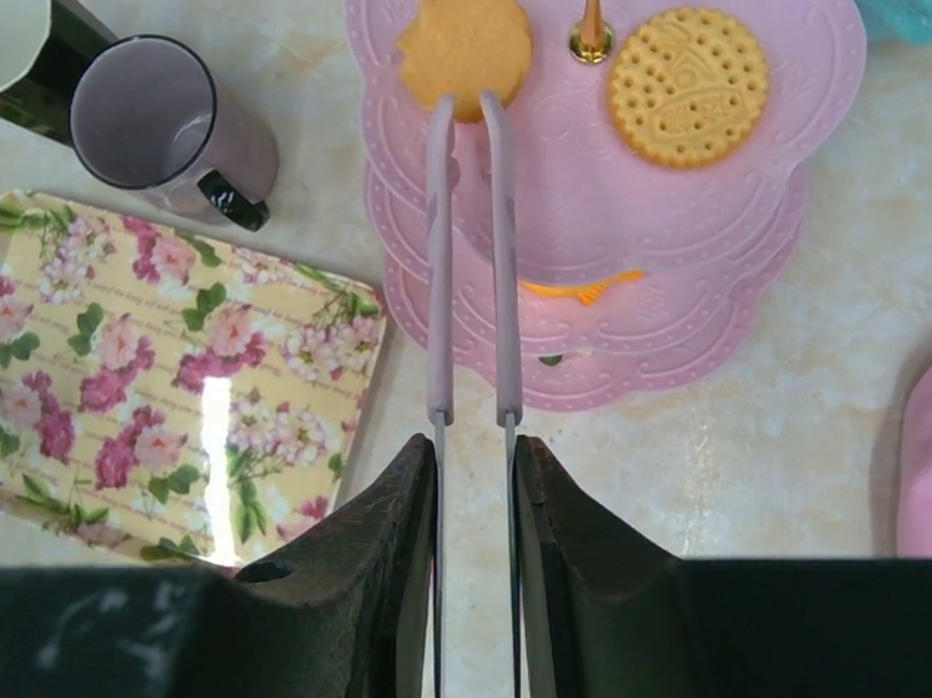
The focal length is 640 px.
If this photo were flipped vertically, top to bottom, would the black mug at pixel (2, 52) be on the left or right side of the round orange biscuit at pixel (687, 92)? -> Left.
Seen from behind a backlit sign showing this photo, does the black mug appear to the right or left of the round orange biscuit? -> Right.
Which side of the frame should the arm head for if it wants to touch the yellow flowery tray at pixel (142, 414): right or left? -> Left.
Suppose you list the objects from nearest to farthest relative to the camera. Is the round orange biscuit listed later than the black mug? -> No.
